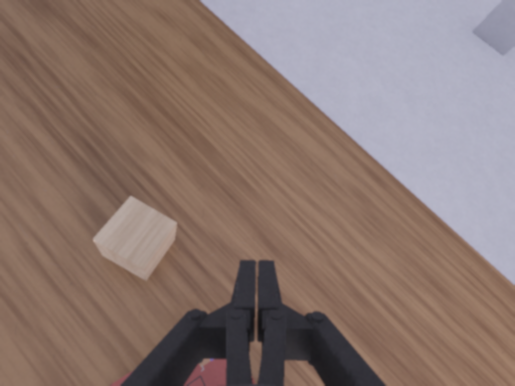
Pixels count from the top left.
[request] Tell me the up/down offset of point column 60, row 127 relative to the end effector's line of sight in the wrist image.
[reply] up by 5.8 cm
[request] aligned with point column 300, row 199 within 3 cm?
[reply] no
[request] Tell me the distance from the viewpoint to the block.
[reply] 20.4 cm
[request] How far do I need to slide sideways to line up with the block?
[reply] left by 8.3 cm
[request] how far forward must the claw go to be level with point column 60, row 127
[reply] 14.0 cm
